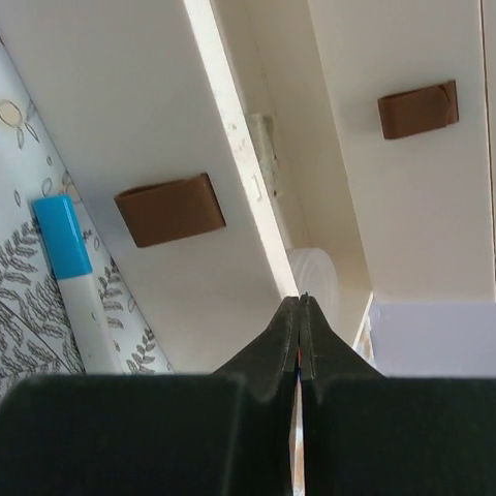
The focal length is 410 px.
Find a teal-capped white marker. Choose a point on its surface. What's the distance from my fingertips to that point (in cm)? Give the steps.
Where the fingertips would meet: pixel (299, 304), depth: about 14.9 cm
Teal-capped white marker: pixel (56, 214), depth: about 14.5 cm
Ahead = object depth - fingertip depth = 14.5 - 14.9 = -0.4 cm
Right of the fingertips: about -8.8 cm
Down from the fingertips: about -3.3 cm
Distance = sqrt(ahead^2 + right^2 + down^2) = sqrt((-0.4)^2 + (-8.8)^2 + (-3.3)^2) = 9.4 cm
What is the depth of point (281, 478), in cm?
6.9
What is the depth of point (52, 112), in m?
0.146
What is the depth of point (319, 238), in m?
0.310
